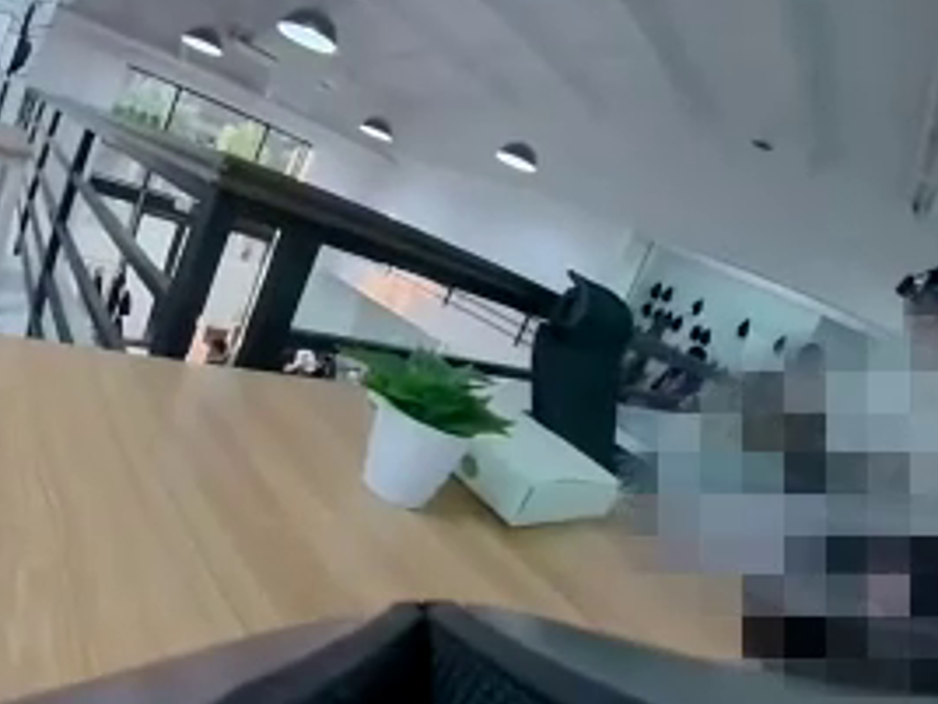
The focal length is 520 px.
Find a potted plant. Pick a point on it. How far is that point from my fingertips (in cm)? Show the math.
Where the fingertips would meet: at (444, 586), depth: about 11.0 cm
Potted plant: at (428, 404), depth: about 50.0 cm
Ahead = object depth - fingertip depth = 50.0 - 11.0 = 39.0 cm
Right of the fingertips: about 1.2 cm
Down from the fingertips: about 0.4 cm
Straight-line distance = sqrt(ahead^2 + right^2 + down^2) = sqrt(39.0^2 + 1.2^2 + 0.4^2) = 39.0 cm
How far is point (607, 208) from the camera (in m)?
6.092
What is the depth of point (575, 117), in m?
6.139
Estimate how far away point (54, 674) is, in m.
0.205
